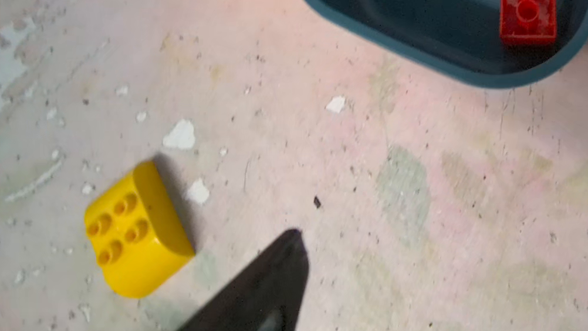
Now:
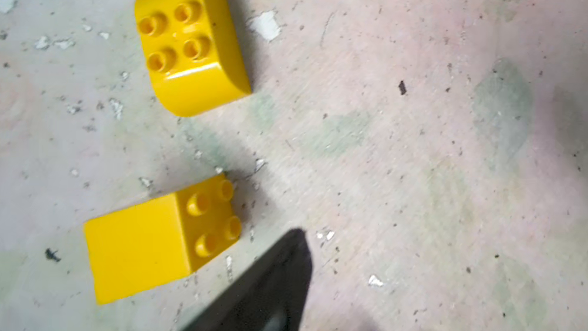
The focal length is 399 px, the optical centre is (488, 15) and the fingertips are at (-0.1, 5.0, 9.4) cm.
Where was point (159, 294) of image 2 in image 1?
out of view
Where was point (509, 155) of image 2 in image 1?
[418, 227]
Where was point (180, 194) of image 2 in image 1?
out of view
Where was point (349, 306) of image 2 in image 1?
out of view
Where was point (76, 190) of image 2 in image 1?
out of view
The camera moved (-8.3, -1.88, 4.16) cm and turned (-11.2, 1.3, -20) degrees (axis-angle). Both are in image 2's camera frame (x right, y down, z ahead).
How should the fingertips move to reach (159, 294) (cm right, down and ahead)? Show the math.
Match in image 1: out of view, so can't triangulate
Estimated depth ~ 18.7 cm
Right of the camera ~ -15.6 cm
Down from the camera ~ 12.3 cm
Offset = (right, down, depth) - fingertips = (-15.6, 12.3, 18.7) - (-0.1, 5.0, 9.4) = (-15.5, 7.3, 9.3) cm
Would closing now pinch that exact spot? no
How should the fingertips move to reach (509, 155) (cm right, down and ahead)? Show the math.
Match in image 1: (418, 227)
Lens distortion: small
Corrected for the turn = (418, 227) rotated by (11.2, -1.3, 20) degrees = (363, 103)
Disparity in x = 363 - 509 = -146 px
Pixels from centre = 363 - 488 = -125 px
Depth = (focal length * move right - pixels from centre * move ahead) / disparity = (399 * (-8.3) - (-125) * 4.16) / (-146) = (-3311.7 - (-520)) / (-146) = -2791.7 / (-146) = 19.1 cm
Right of the camera ~ 1.0 cm
Down from the camera ~ 6.3 cm
Offset = (right, down, depth) - fingertips = (1.0, 6.3, 19.1) - (-0.1, 5.0, 9.4) = (1.1, 1.3, 9.7) cm
Would closing now pinch that exact spot? no
